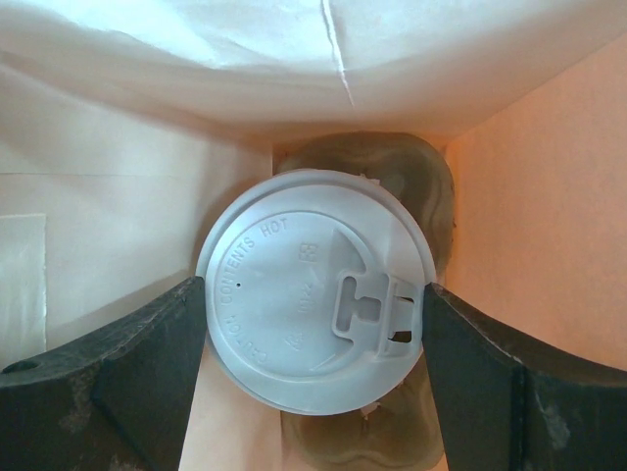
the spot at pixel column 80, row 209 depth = 0.108 meters
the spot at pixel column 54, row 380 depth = 0.065 meters
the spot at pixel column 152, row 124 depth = 0.127 meters
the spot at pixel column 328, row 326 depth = 0.141 meters
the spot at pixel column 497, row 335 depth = 0.094 meters
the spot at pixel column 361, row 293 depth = 0.138 meters
